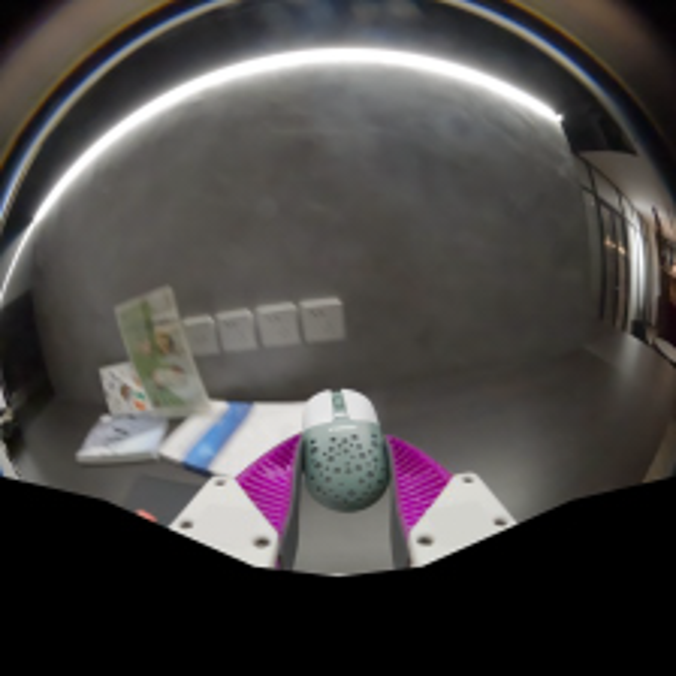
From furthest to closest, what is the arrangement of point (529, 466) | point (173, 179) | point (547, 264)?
point (547, 264)
point (173, 179)
point (529, 466)

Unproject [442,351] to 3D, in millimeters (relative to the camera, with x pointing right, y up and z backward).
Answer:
(263, -37, -637)

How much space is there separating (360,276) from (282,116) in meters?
0.44

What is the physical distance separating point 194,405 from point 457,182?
2.756ft

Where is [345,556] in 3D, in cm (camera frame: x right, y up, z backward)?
(0.9, -28.0, -24.6)

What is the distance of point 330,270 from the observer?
0.56 meters

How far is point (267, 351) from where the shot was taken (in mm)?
611

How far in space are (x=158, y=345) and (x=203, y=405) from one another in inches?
7.19

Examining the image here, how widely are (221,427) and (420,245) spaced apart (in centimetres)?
59.5

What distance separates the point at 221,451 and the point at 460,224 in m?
0.71

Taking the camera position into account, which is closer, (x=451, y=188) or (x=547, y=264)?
(x=451, y=188)

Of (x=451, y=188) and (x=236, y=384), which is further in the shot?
(x=236, y=384)

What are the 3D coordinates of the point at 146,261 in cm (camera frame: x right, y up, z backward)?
(-49.3, 19.6, -52.1)

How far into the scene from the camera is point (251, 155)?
1.529 feet

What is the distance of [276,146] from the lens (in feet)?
1.52

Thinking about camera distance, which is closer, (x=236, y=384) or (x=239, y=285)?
(x=239, y=285)

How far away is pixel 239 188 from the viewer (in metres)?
0.49

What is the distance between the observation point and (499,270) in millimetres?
579

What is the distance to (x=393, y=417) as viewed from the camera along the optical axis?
0.54 m

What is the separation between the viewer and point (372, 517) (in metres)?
0.31

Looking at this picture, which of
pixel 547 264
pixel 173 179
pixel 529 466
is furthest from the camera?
pixel 547 264

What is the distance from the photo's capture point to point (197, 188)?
1.573 ft

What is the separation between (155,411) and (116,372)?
0.19 m
